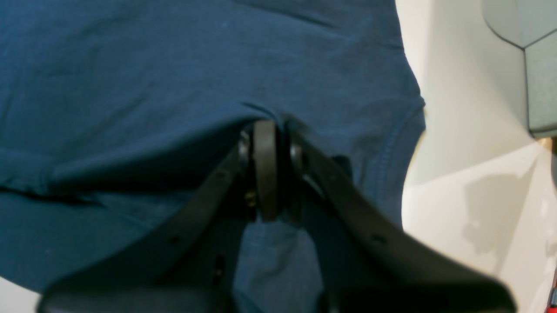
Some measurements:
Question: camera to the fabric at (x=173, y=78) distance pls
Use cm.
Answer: 18.3cm

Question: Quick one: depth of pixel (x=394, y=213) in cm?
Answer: 19.9cm

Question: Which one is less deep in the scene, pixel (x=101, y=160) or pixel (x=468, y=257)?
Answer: pixel (x=101, y=160)

